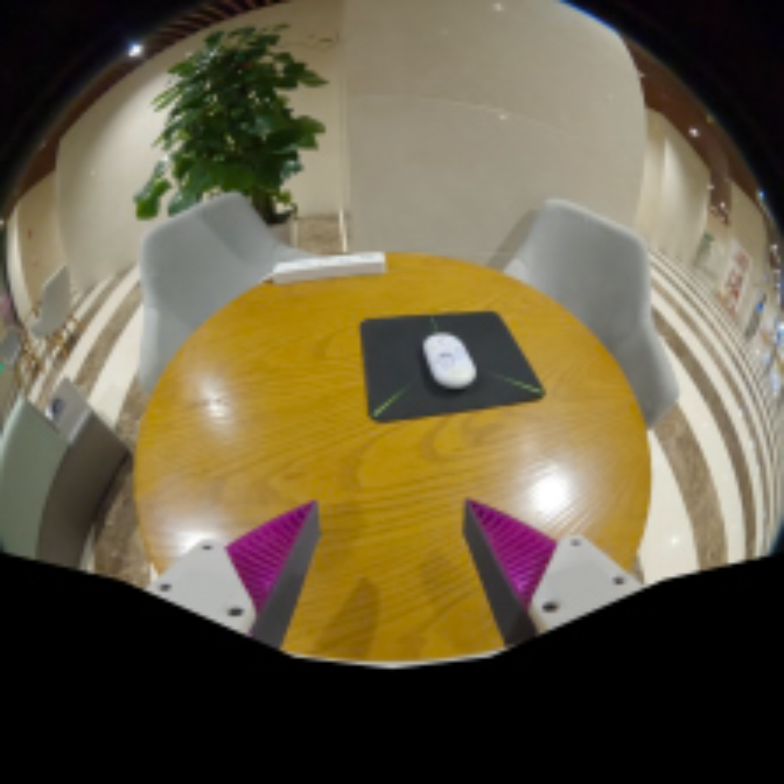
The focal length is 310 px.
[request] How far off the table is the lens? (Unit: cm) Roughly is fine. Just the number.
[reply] 31
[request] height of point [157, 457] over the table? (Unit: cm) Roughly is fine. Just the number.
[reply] 0
